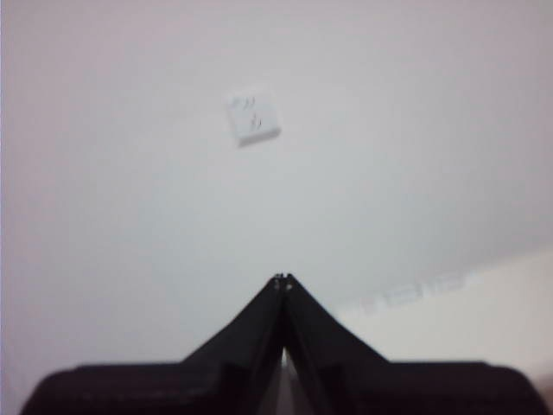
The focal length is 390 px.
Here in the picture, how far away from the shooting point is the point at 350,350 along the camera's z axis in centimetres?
8.3

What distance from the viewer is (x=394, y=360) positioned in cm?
62.3

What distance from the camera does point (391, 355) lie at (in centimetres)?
63.6

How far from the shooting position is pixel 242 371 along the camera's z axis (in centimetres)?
7.0

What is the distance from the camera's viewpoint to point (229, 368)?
0.060m

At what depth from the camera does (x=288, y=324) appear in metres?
0.108

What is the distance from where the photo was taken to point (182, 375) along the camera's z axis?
0.181 feet

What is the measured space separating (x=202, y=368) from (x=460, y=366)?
0.121 ft

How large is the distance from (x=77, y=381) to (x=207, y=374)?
17mm

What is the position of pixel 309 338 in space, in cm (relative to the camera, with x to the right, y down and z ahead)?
(0.6, 2.9, 8.8)

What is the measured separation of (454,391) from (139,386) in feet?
0.132

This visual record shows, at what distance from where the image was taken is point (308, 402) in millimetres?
85

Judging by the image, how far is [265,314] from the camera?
0.100m

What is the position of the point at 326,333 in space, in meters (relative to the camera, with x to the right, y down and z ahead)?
(0.010, 0.029, 0.090)

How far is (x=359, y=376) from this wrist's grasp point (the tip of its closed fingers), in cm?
7.0

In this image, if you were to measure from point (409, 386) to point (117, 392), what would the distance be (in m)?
0.037

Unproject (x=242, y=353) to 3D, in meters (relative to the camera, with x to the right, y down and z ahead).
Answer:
(-0.008, 0.030, 0.081)

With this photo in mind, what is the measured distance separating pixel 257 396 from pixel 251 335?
0.042 feet
